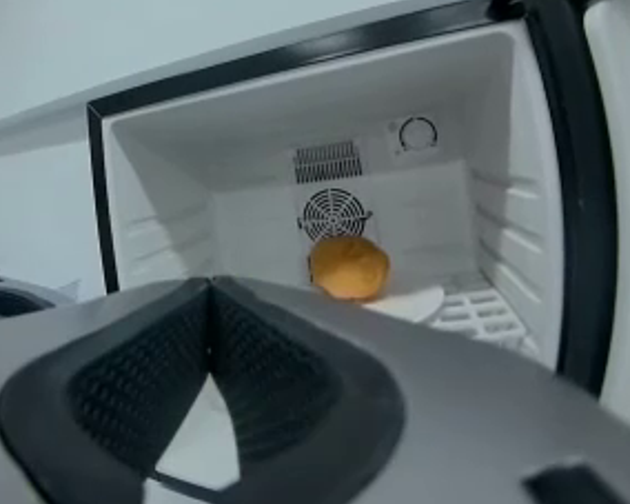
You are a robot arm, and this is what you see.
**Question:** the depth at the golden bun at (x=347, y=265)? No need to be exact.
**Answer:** The camera is 0.39 m from the golden bun at (x=347, y=265).

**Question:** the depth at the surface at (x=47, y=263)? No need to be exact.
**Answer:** The camera is 1.35 m from the surface at (x=47, y=263).

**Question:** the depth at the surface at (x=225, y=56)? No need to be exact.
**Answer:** The camera is 0.85 m from the surface at (x=225, y=56).

